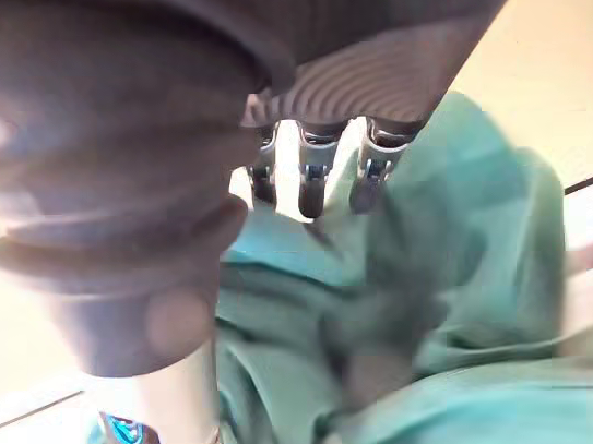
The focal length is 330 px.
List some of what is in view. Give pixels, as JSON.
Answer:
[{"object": "cloth", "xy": [471, 254]}]

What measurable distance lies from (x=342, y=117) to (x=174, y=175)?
0.179 feet

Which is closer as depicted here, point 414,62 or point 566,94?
point 414,62

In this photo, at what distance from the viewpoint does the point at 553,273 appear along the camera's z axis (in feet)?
0.415

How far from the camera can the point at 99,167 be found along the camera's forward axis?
0.055 m

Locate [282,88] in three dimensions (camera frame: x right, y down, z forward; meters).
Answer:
(-0.003, -0.031, 0.081)

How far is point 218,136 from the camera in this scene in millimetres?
69

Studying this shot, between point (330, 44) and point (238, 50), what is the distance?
0.020 metres

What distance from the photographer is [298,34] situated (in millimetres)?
66

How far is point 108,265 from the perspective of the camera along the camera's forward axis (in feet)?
0.186

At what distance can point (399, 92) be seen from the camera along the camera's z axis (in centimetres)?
8.8

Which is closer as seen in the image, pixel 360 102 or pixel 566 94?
pixel 360 102

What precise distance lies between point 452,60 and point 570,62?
0.993 ft

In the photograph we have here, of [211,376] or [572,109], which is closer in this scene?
[211,376]

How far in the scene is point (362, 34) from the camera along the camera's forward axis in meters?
0.070

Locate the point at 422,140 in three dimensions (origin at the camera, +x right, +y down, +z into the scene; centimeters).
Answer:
(6.8, -4.4, 18.2)

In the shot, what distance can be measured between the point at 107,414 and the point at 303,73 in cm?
8.9

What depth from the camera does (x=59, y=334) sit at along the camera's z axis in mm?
62
